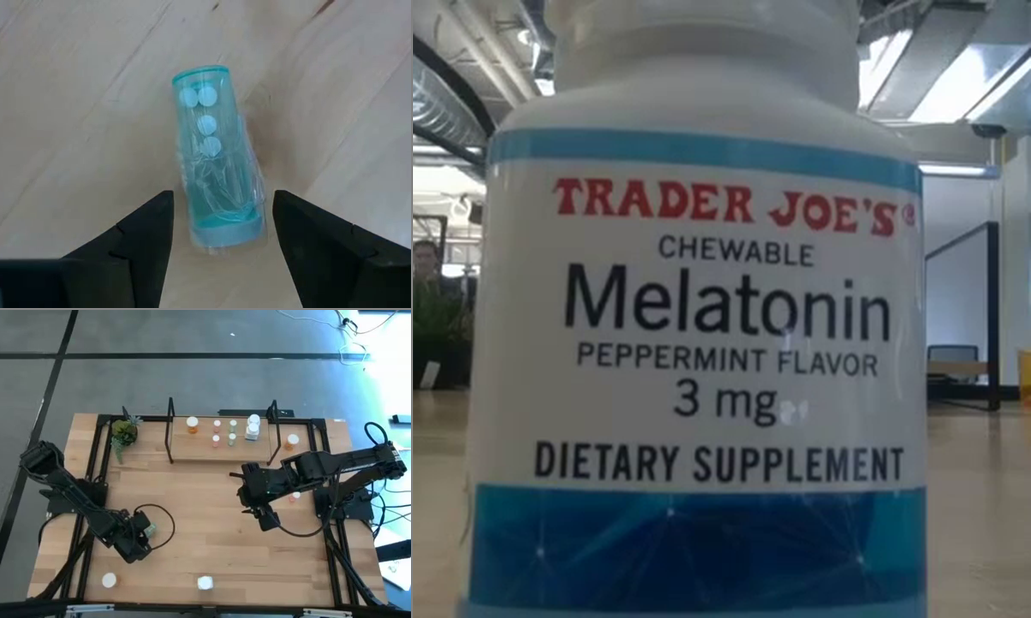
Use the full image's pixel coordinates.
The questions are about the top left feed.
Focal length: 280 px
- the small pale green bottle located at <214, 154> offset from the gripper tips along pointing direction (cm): 0.8
